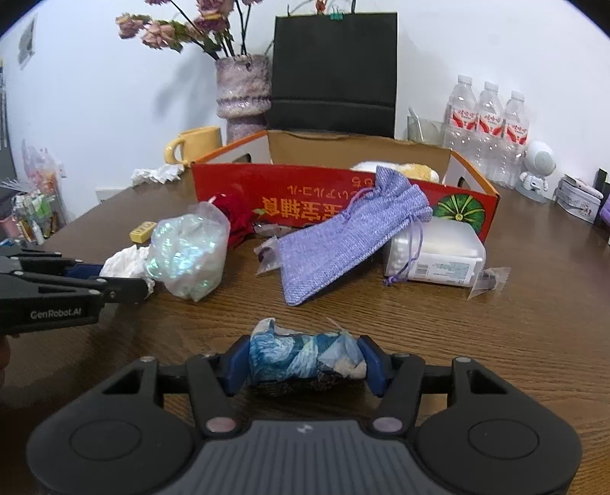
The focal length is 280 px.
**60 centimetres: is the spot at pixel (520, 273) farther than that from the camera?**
no

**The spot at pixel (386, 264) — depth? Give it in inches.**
8.8 inches

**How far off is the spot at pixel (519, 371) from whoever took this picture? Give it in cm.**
15.1 centimetres

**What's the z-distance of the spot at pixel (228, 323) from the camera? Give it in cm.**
19.5 centimetres

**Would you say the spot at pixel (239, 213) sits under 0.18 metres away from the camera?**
no

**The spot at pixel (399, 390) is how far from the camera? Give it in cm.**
7.2 centimetres

